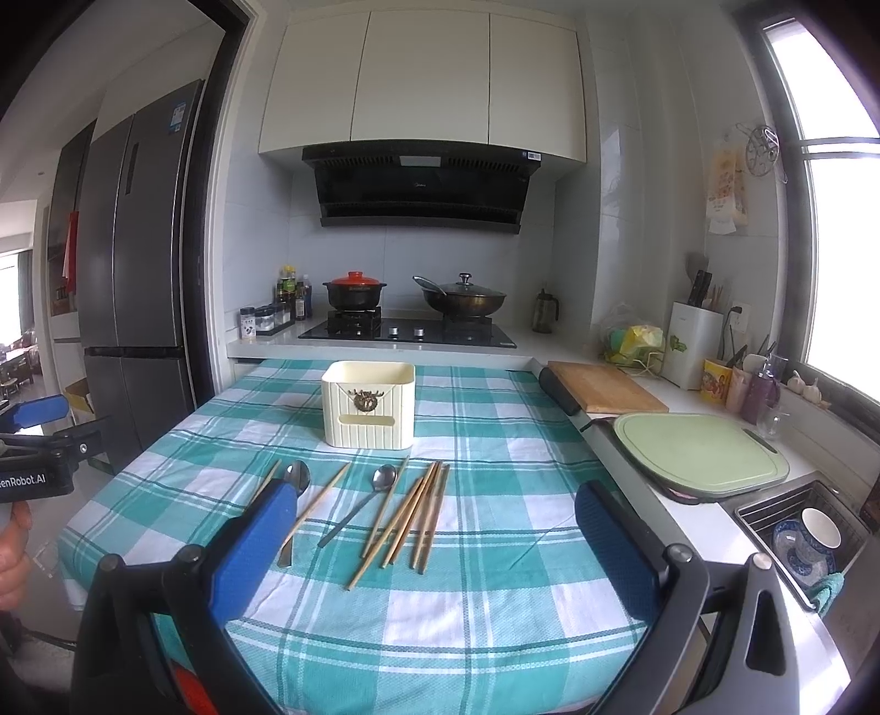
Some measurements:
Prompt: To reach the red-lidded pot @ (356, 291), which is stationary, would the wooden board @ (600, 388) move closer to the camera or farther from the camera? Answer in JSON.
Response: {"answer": "farther"}

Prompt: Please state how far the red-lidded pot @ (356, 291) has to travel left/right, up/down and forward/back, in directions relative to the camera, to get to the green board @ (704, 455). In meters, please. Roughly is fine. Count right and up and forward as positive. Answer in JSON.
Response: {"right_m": 0.75, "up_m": -0.46, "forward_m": -0.77}

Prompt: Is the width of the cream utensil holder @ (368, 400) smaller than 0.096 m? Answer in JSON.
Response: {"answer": false}

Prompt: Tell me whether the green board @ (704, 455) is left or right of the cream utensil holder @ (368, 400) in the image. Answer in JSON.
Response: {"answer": "right"}

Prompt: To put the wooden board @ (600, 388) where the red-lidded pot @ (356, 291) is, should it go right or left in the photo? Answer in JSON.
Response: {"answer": "left"}

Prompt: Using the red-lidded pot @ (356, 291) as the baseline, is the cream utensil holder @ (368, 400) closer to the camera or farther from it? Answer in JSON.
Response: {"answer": "closer"}

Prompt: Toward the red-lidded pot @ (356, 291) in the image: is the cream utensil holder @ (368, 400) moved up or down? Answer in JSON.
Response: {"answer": "up"}

